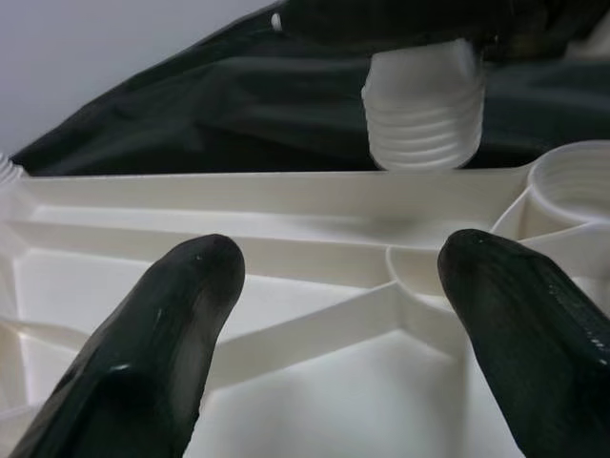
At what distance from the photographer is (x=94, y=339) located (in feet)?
0.197

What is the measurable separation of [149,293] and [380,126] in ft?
0.411

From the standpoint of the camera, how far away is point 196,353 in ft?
0.230

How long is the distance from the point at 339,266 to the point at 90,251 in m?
0.208

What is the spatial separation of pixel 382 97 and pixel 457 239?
83 millimetres

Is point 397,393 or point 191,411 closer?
point 191,411

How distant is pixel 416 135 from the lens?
0.516 ft

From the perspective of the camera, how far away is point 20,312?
0.860 ft

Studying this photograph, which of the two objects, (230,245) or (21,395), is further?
(21,395)

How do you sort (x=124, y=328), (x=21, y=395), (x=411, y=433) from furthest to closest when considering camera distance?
(x=21, y=395)
(x=411, y=433)
(x=124, y=328)

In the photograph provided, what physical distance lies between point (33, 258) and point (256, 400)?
0.252 m

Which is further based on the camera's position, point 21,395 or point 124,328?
point 21,395

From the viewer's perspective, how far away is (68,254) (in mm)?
306

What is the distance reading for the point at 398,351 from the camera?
0.160 meters

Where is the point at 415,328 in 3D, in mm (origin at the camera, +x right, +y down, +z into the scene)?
(45, 42, 162)

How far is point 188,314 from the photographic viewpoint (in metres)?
0.067

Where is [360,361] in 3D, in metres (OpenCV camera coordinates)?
(0.022, 0.056, 0.163)

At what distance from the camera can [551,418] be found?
0.061m

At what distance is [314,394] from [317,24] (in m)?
0.137

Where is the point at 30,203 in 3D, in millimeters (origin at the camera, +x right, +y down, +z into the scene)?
(-237, -21, 334)

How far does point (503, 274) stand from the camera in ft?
0.240

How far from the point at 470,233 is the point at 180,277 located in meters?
0.066

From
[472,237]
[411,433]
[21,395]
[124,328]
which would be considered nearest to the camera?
[124,328]
